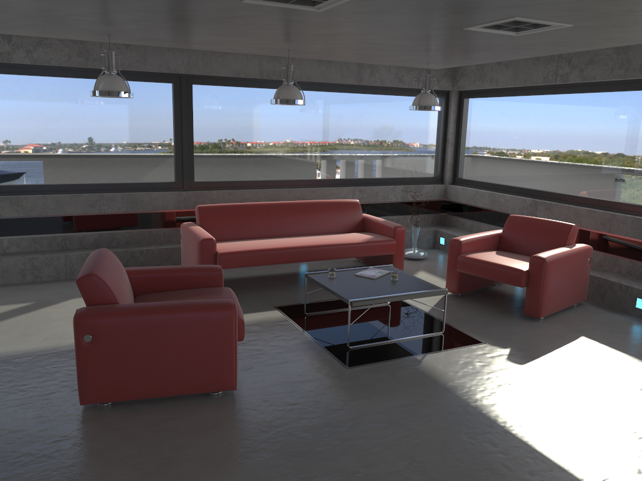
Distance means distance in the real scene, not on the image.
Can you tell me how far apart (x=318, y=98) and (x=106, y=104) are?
2.88 m

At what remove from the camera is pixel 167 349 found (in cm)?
368

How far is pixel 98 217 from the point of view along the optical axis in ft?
22.7

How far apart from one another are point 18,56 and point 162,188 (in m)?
2.17

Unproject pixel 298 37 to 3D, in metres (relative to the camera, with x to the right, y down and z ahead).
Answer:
(-0.21, -1.84, 5.04)

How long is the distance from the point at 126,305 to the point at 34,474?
1.10m

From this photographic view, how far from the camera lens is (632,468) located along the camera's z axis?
10.4ft

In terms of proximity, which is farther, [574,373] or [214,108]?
[214,108]

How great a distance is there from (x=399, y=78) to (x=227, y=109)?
2653 mm

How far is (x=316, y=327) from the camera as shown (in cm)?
526

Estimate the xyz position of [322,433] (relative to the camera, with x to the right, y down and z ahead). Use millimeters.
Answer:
(10, 1196, 3450)

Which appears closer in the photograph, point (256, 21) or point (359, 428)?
point (359, 428)

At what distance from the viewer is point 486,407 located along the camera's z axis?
3.82 meters

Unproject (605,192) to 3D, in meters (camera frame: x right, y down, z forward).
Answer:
(3.42, -0.58, 6.67)

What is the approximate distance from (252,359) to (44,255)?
342 centimetres

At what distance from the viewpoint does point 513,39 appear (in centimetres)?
482

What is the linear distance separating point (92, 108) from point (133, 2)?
11.3 ft

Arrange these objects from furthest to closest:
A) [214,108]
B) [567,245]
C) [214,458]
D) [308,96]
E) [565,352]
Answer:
[308,96]
[214,108]
[567,245]
[565,352]
[214,458]

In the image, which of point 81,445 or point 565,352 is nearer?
point 81,445

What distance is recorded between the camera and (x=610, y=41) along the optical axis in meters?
4.78

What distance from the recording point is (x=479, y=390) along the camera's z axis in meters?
4.07

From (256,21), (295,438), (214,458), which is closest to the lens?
(214,458)

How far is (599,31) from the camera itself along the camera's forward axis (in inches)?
169
